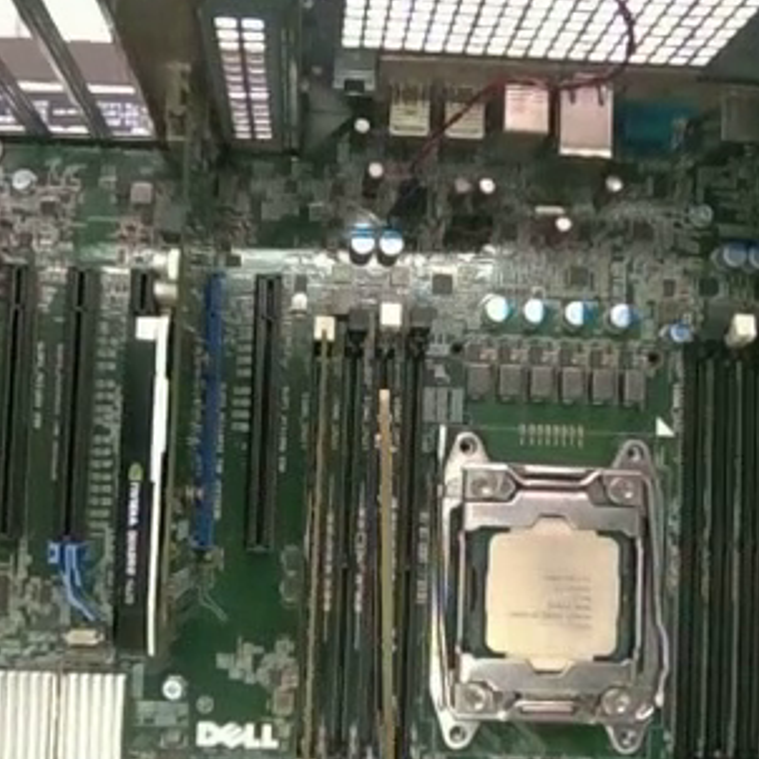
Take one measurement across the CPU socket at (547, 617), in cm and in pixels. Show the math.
Real span ≈ 8.3 cm
Edge pixels: (546, 721), (550, 465)
Span in the image = sqrt((550 - 546)^2 + (721 - 465)^2) = 256 px
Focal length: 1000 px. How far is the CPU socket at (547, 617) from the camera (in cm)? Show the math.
Depth = focal length * real span / span in the image = 1000 * 8.3 / 256 = 32.4 cm
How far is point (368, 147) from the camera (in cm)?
33.5
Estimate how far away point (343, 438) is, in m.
0.328
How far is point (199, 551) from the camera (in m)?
0.320
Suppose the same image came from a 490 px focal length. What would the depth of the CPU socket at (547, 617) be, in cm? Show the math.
Depth = focal length * real span / span in the image = 490 * 8.3 / 256 = 15.9 cm
